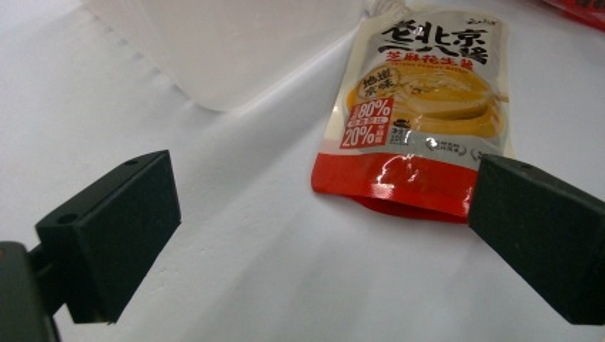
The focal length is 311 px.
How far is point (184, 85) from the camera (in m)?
0.167
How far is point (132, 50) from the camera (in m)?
0.224
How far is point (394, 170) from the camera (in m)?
0.135
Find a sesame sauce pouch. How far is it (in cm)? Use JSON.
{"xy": [421, 107], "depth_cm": 14.9}
